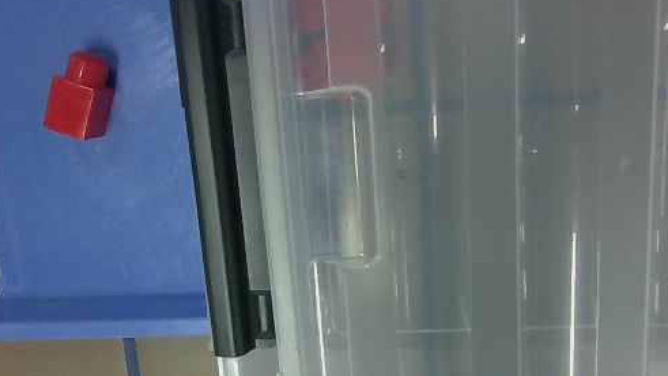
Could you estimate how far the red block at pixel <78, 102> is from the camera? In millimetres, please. 432 millimetres
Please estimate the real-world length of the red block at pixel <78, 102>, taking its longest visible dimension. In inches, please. 2.3 inches
